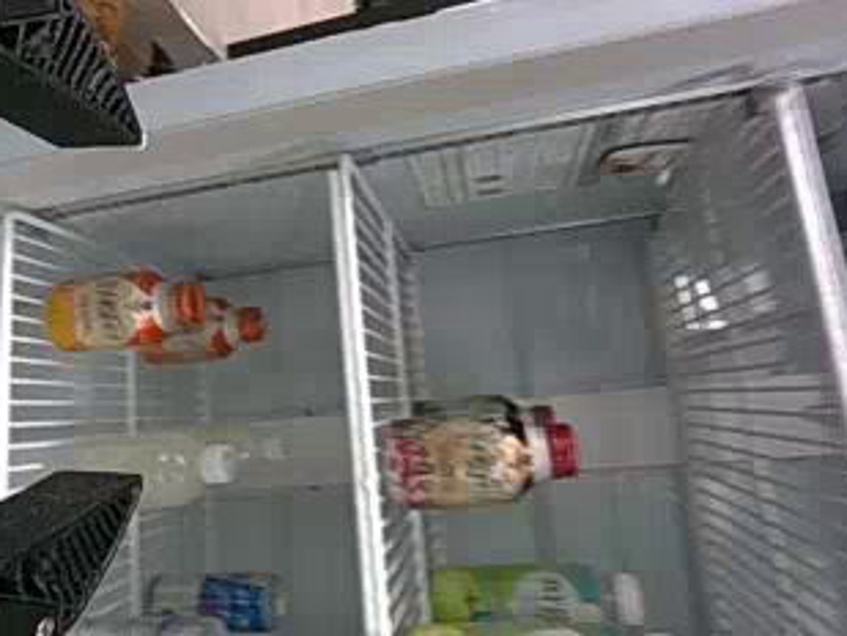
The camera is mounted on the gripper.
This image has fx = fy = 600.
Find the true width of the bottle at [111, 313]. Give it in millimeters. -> 59 millimeters
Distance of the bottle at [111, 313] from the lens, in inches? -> 19.0 inches
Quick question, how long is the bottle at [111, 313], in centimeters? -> 13.0 centimeters
